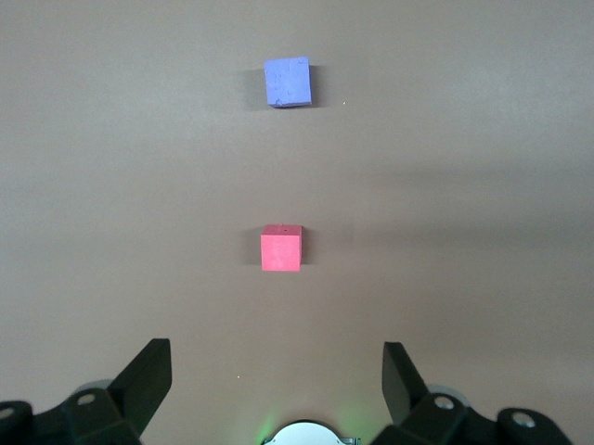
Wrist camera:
front-most of pixel (x=55, y=247), pixel (x=329, y=84): pixel (x=329, y=84)
distance from camera to pixel (x=39, y=57): 0.55 m
more distant of pixel (x=430, y=83) / pixel (x=290, y=349): pixel (x=290, y=349)
real distance pixel (x=430, y=242) to pixel (x=55, y=247): 0.66 m
pixel (x=77, y=132) distance from lens: 0.58 m
